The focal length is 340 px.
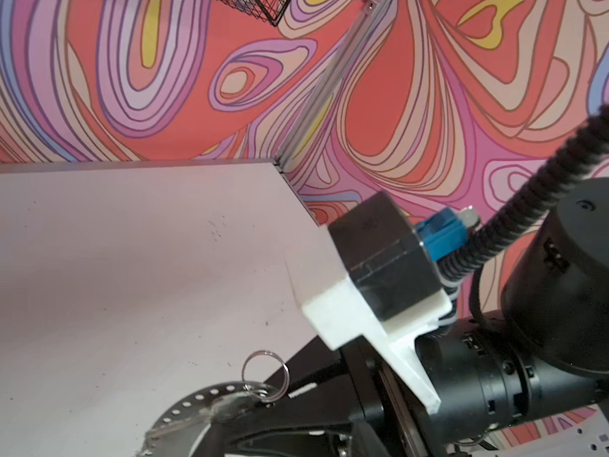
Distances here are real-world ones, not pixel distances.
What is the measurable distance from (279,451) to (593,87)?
0.725 m

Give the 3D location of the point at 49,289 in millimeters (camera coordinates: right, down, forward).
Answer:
(-351, 79, 444)

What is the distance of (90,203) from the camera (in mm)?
565

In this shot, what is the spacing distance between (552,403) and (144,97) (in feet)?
2.270

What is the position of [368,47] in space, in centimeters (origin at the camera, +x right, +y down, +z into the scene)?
(14.9, -39.6, 83.6)

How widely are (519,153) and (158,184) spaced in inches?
27.75

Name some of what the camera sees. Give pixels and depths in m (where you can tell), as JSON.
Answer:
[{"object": "silver key", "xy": [200, 417], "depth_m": 0.163}, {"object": "small split ring", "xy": [267, 369]}]

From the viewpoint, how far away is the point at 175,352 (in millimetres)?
487

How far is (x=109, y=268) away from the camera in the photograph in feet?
1.675

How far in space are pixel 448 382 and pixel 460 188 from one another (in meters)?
0.656

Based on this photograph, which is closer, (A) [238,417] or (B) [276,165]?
(A) [238,417]

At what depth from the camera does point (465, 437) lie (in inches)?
6.69

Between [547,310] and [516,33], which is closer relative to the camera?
[547,310]

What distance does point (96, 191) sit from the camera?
0.587 m

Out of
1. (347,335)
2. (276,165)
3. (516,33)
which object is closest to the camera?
(347,335)

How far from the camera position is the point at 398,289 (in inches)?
4.51

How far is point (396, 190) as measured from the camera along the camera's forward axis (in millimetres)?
838

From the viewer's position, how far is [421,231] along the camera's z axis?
123 mm
